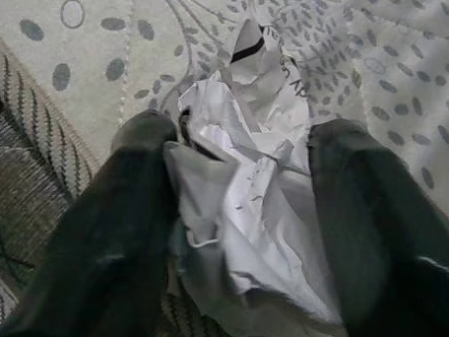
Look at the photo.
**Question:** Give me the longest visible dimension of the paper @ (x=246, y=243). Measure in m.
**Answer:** 0.071 metres.

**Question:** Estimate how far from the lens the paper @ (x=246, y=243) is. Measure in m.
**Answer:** 0.074 metres.

